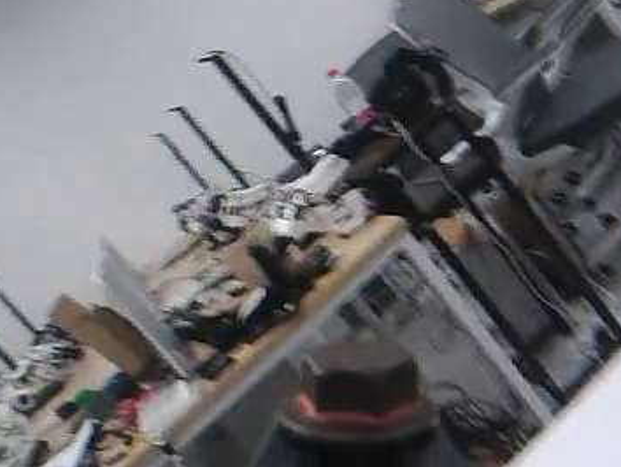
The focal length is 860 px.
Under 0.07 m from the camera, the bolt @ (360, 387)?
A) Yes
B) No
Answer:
B
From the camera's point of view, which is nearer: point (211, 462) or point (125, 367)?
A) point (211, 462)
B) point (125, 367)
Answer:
B
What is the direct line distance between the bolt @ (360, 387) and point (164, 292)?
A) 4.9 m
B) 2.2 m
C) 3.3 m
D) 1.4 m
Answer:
C
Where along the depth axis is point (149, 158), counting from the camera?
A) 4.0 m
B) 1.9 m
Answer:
A
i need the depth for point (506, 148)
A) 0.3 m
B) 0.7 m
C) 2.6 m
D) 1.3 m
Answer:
C
